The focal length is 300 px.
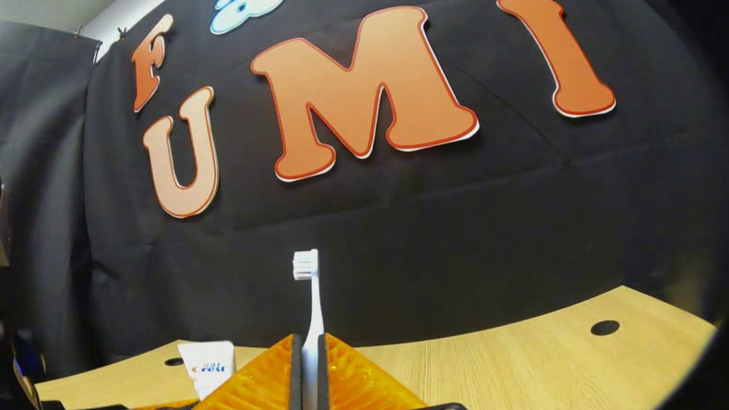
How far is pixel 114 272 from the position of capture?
70.4cm

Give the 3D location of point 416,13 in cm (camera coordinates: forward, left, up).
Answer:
(43.7, -11.9, 39.8)

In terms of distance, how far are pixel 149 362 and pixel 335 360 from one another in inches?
26.03

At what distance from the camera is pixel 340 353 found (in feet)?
0.38

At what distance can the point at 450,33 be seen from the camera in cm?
43.0

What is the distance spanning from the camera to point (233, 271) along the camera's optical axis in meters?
0.58

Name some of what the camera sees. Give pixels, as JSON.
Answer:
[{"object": "desktop", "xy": [542, 384]}, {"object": "toothbrush", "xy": [313, 302]}]

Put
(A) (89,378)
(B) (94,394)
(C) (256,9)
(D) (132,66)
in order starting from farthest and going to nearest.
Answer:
(D) (132,66) → (C) (256,9) → (A) (89,378) → (B) (94,394)

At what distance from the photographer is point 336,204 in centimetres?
51.0

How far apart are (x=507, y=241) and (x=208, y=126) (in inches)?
25.70

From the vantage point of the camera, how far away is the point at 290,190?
531mm

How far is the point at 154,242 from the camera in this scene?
2.114 feet

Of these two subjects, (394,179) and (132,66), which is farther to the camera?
(132,66)

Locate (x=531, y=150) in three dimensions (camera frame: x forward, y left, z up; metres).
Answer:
(0.420, -0.276, 0.097)

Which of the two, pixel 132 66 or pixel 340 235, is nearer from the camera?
pixel 340 235

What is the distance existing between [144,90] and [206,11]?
0.34 metres

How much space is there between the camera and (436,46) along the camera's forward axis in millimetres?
438

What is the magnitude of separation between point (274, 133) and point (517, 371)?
1.966 ft
